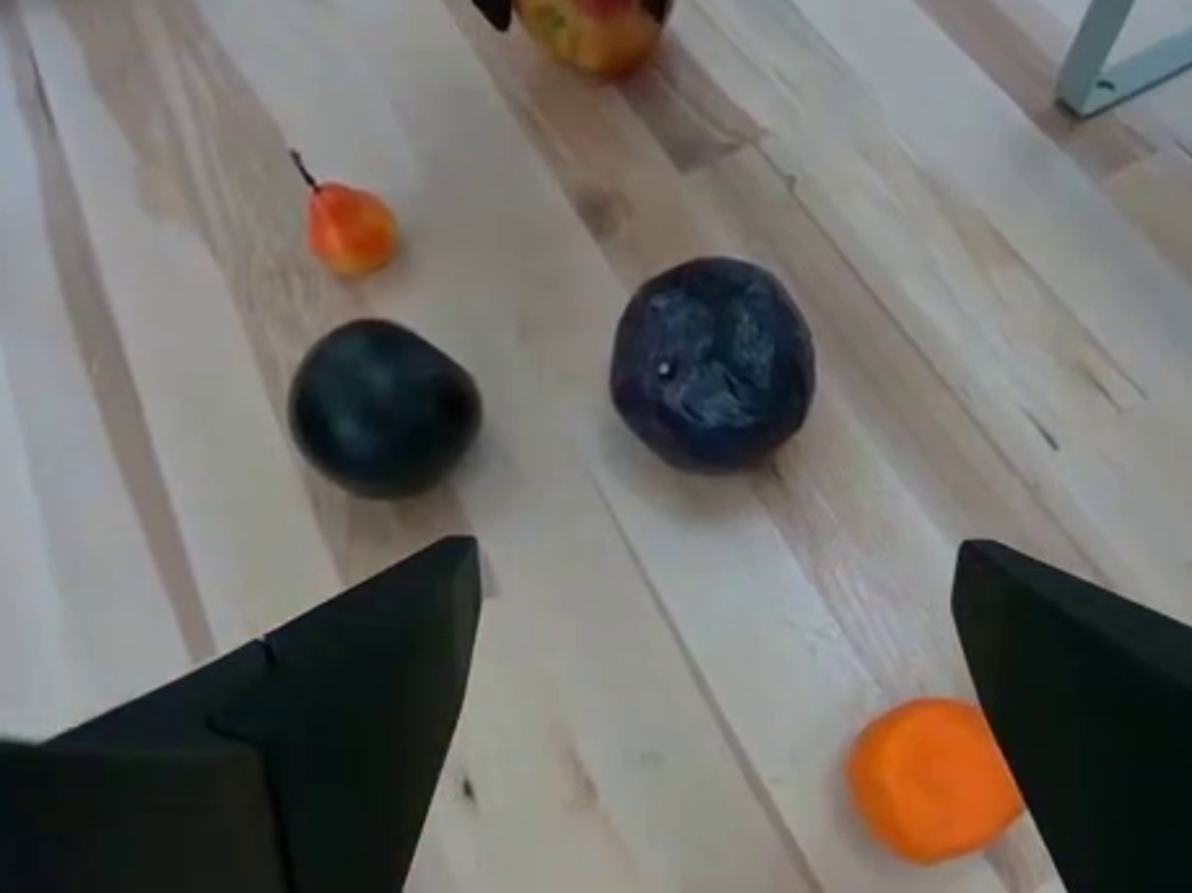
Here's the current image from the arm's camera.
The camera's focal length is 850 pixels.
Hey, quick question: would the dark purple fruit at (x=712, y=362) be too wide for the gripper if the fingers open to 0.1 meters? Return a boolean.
false
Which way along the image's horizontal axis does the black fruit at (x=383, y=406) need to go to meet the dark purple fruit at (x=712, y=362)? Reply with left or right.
right
